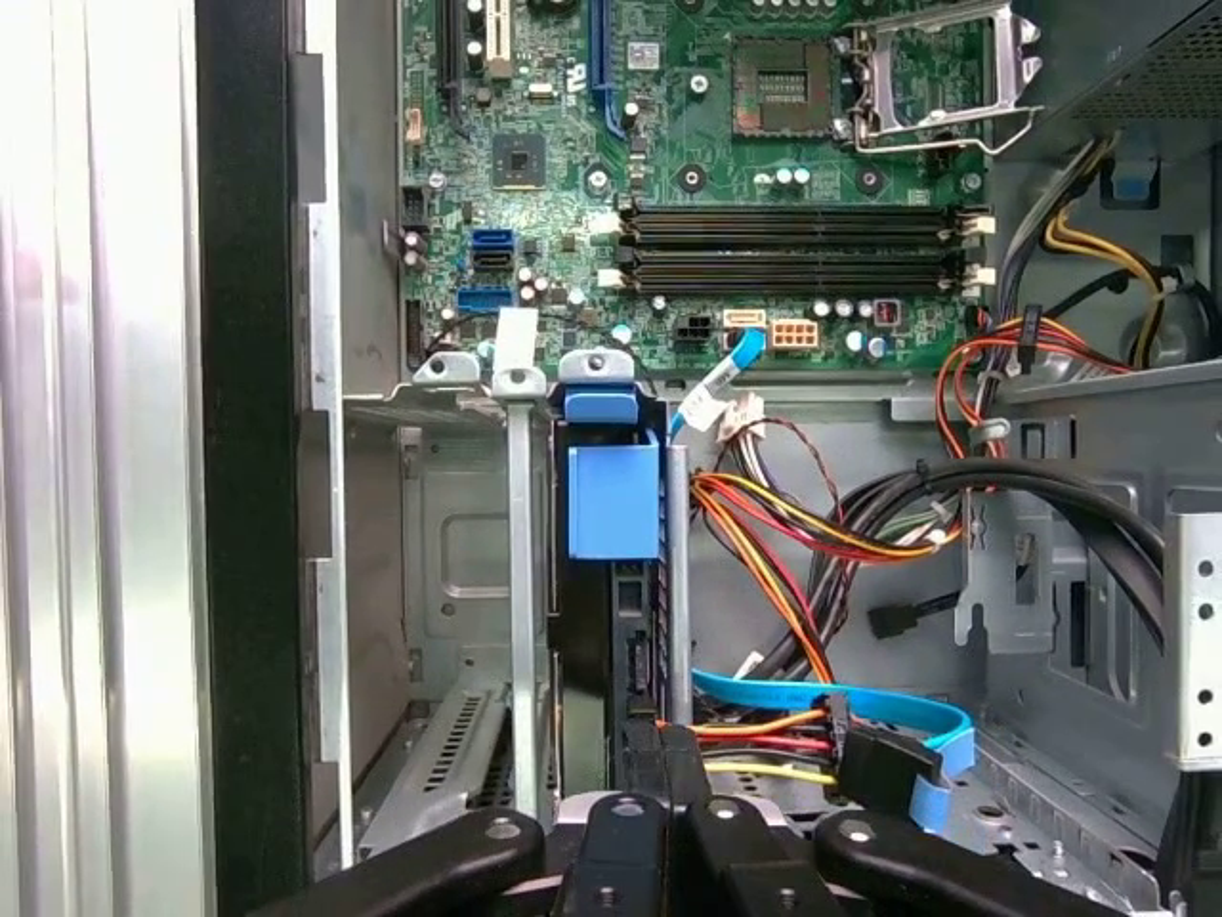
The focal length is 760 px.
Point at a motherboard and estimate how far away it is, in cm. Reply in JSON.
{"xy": [634, 170], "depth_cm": 31.5}
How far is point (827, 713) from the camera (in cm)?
18.2
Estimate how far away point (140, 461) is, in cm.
32.8
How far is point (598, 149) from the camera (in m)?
0.315
